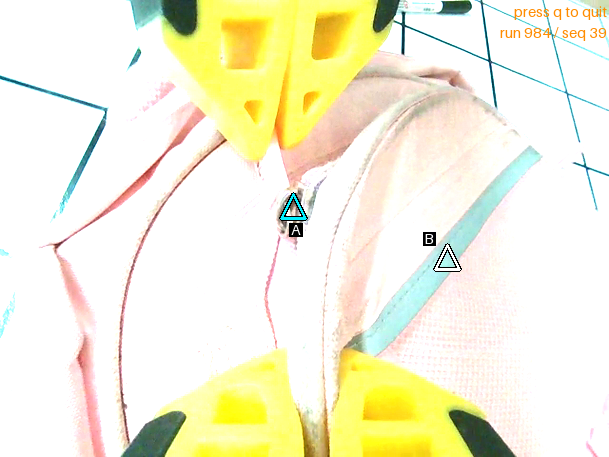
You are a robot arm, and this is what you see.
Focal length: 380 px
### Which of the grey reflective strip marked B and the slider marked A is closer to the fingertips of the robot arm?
slider

